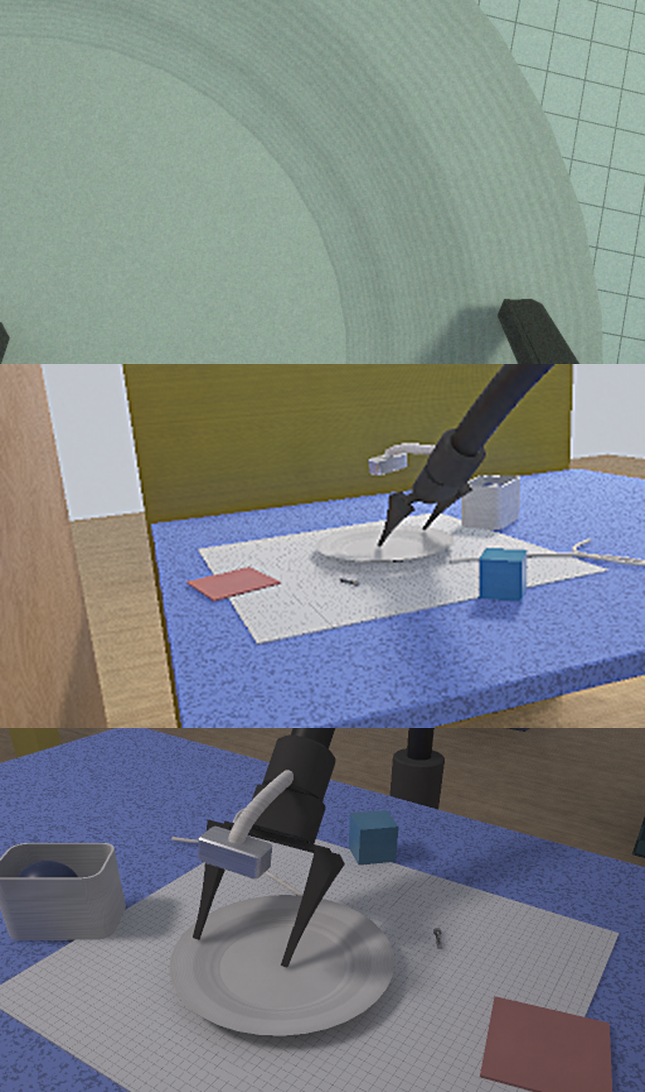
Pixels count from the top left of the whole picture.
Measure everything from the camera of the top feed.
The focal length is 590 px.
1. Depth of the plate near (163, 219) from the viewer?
roughly 0.111 metres
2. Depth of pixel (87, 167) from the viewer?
roughly 0.109 metres
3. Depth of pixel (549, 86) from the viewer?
roughly 0.135 metres
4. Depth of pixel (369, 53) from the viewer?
roughly 0.115 metres
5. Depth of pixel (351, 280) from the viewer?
roughly 0.117 metres
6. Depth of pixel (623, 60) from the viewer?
roughly 0.140 metres
